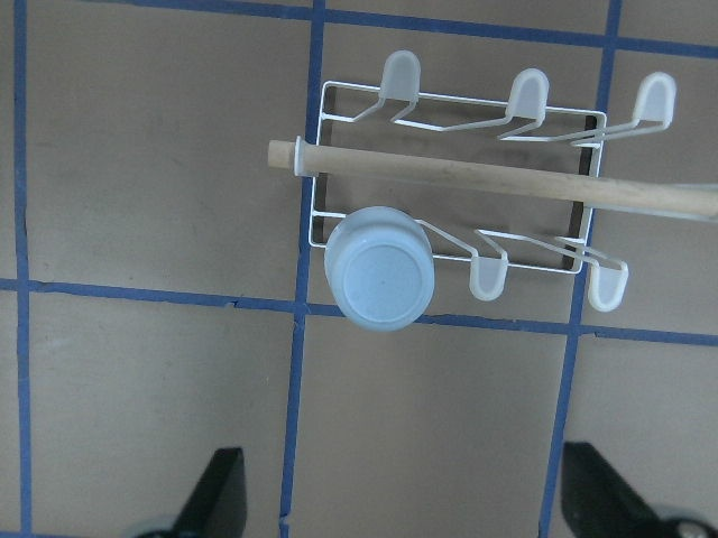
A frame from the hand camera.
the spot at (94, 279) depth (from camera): 446mm
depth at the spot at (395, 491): 478mm
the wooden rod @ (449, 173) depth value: 262mm
